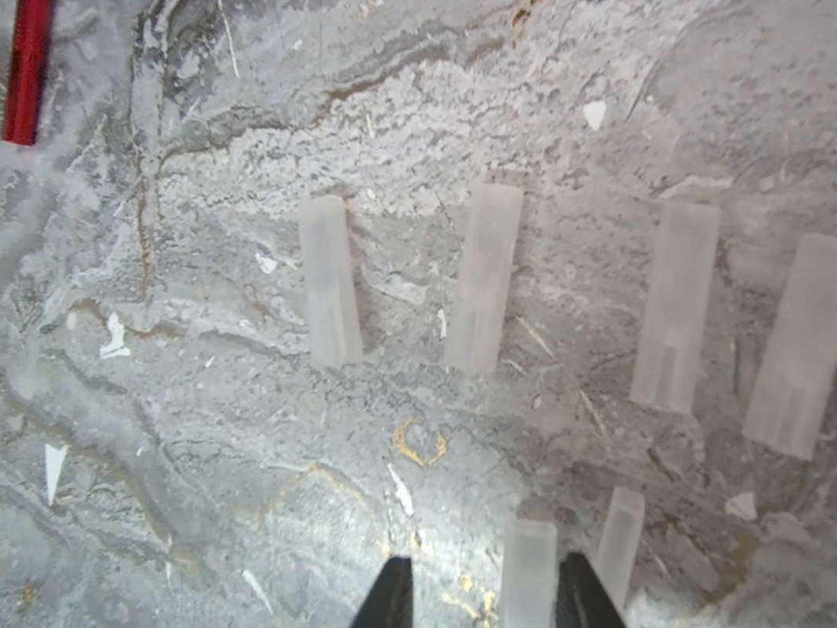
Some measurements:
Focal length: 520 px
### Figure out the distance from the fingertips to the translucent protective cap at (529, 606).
The translucent protective cap at (529, 606) sits 41 millimeters from the gripper's fingertips.

